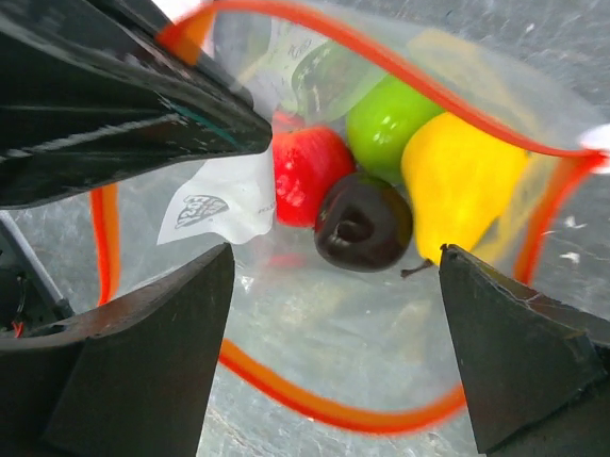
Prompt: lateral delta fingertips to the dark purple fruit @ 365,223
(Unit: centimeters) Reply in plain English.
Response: Seen from the wrist camera, the dark purple fruit @ 365,223 is offset from the fingertips by 1.7 cm right.

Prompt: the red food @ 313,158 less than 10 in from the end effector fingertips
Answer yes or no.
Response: yes

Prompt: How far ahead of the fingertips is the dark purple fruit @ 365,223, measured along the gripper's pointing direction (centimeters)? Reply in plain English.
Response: Depth-wise, along the approach, the dark purple fruit @ 365,223 lies in front of the fingers by 6.4 cm.

